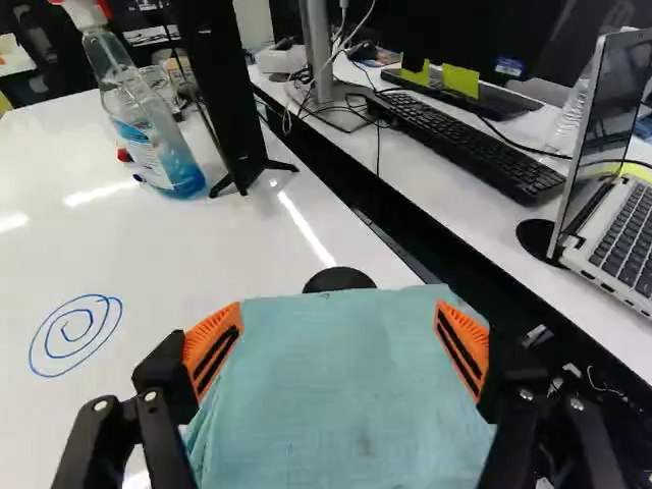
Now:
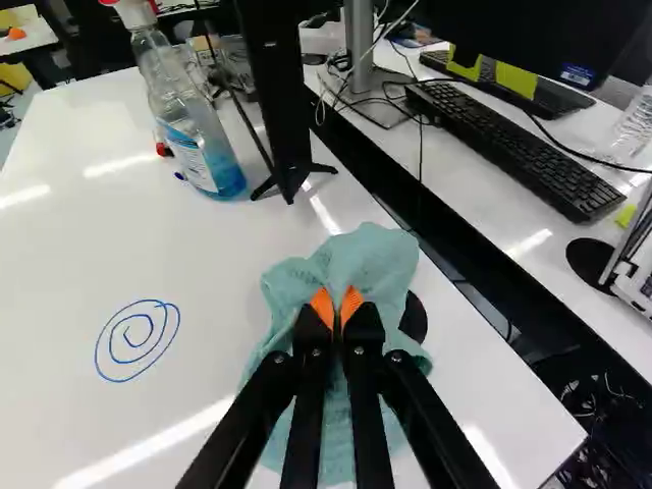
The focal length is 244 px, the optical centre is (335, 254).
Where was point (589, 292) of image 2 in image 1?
[539, 267]
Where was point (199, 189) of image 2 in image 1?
[156, 188]
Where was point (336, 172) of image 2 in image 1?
[297, 171]
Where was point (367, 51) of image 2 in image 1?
[325, 63]
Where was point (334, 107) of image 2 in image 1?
[299, 115]
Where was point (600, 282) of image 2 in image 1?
[548, 256]
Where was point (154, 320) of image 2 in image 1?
[94, 314]
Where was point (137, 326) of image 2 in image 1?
[75, 321]
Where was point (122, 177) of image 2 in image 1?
[81, 182]
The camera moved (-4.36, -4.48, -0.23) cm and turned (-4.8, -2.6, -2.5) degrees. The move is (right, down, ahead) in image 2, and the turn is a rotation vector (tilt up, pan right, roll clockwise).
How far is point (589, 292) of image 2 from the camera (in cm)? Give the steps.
Same point in image 1: (539, 267)
Lens distortion: too large to triangulate
Depth: about 29.0 cm
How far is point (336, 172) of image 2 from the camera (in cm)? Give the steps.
Same point in image 1: (297, 171)
Lens distortion: small
Without the rotation = (297, 171) rotated by (4.8, 2.6, 2.5) degrees = (311, 147)
Shift in x = 311 - 336 = -25 px
Pixels from centre = 311 - 335 = -24 px
Depth = (focal length * move right - pixels from centre * move ahead) / shift = (244 * (-4.36) - (-24) * (-0.23)) / (-25) = (-1063.84 - 5.52) / (-25) = -1069.36 / (-25) = 42.8 cm
